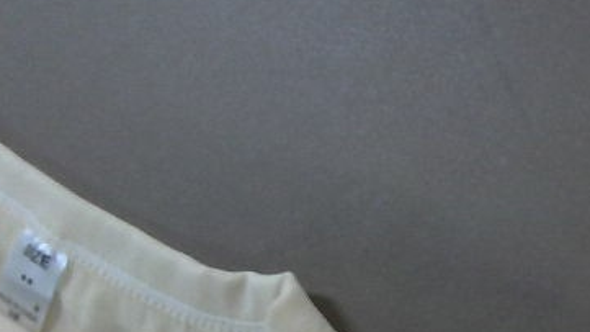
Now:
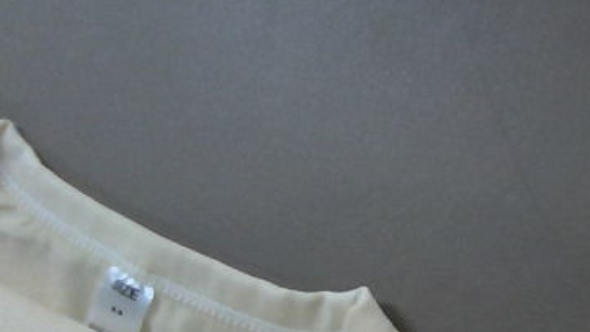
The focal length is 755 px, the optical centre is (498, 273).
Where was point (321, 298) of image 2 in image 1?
moved
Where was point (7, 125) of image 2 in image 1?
out of view
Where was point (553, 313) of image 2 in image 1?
[579, 203]
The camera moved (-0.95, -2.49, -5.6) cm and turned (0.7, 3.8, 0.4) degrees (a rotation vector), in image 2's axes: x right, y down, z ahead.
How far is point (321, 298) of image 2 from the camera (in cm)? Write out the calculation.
Match in image 1: it moved, so can't triangulate
Depth ~ 23.5 cm
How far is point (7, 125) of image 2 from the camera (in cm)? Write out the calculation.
Match in image 1: out of view, so can't triangulate
Depth ~ 27.4 cm
